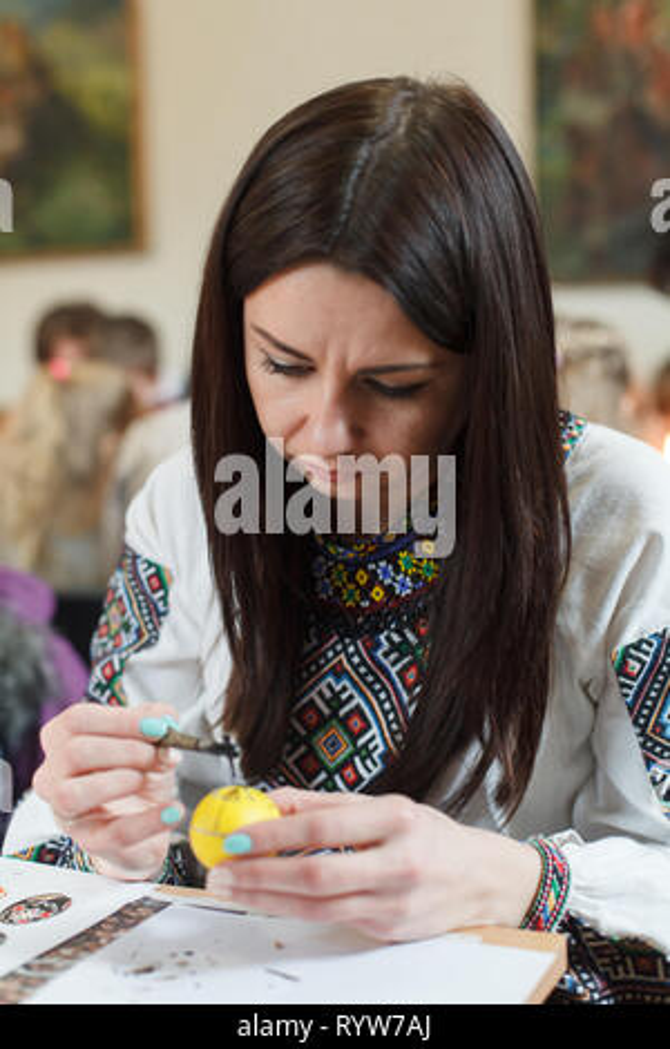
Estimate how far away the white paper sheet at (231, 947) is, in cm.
96.2
